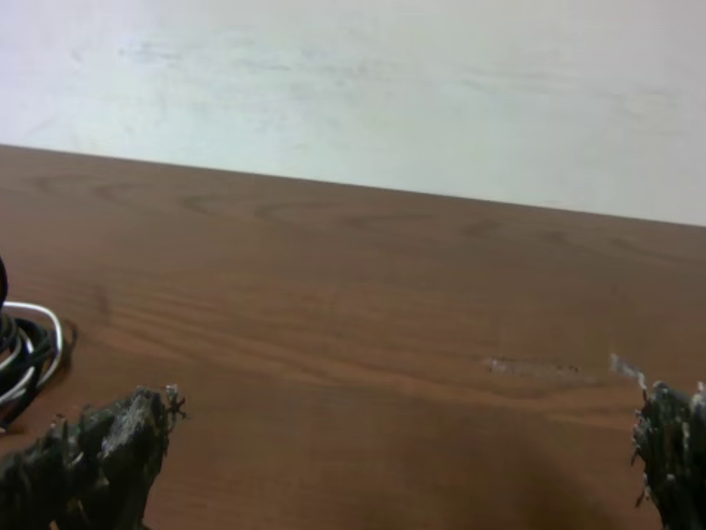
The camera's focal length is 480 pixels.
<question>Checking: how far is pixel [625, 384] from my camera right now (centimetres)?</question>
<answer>32.7 centimetres.</answer>
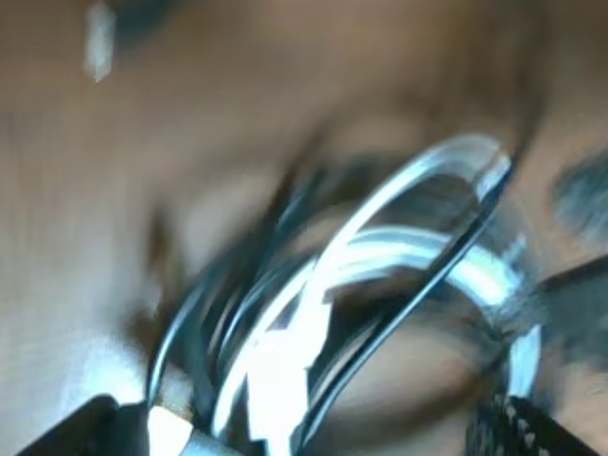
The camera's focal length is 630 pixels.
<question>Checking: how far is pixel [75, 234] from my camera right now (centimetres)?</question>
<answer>19.2 centimetres.</answer>
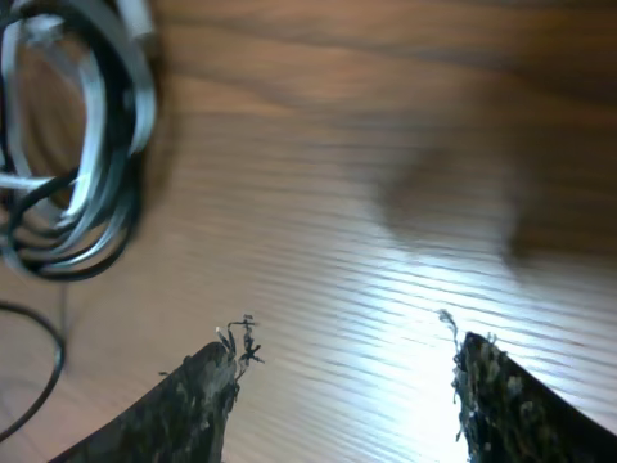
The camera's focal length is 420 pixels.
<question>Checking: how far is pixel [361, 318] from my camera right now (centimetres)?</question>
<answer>14.3 centimetres.</answer>
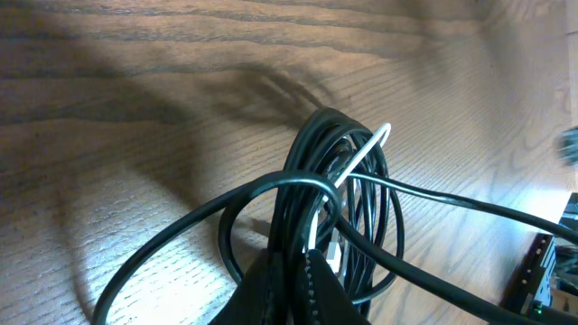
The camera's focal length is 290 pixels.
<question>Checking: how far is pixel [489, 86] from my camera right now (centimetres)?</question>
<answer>37.8 centimetres.</answer>
